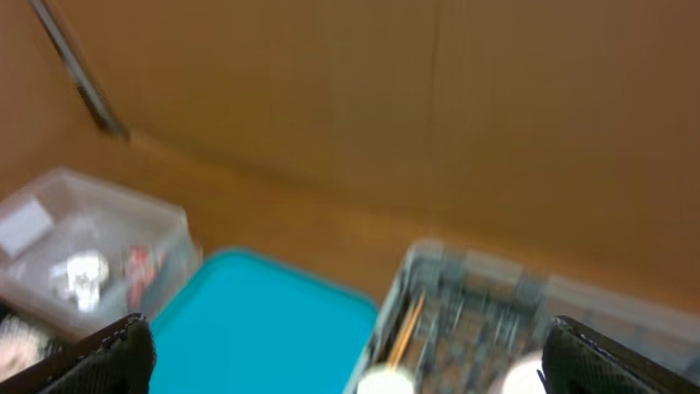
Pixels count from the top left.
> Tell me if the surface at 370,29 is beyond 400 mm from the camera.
Yes.
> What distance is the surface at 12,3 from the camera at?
It's 855 mm away.
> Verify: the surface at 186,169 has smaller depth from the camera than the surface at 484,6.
No.
